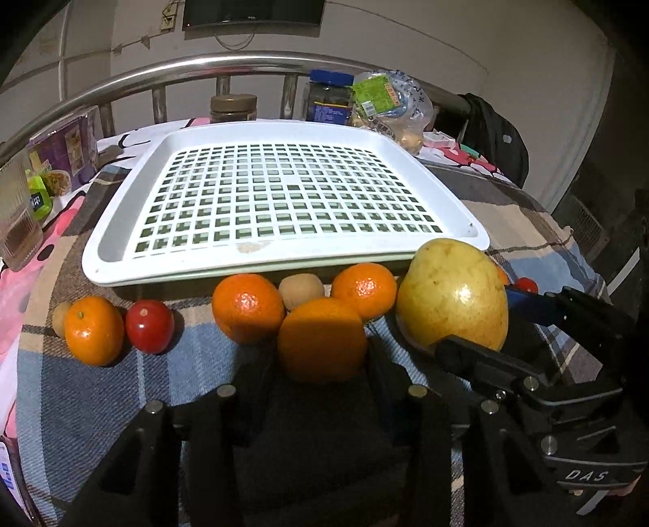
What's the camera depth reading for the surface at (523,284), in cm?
17.8 cm
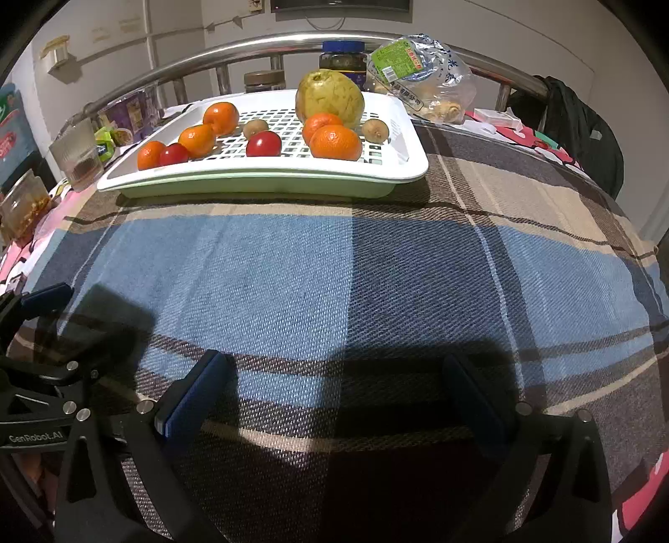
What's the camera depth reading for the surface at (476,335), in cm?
11.7 cm
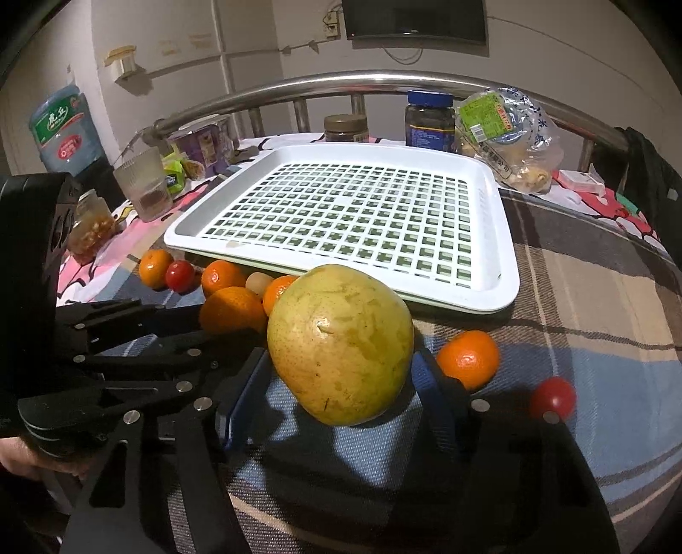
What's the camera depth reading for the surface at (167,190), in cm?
35.0 cm
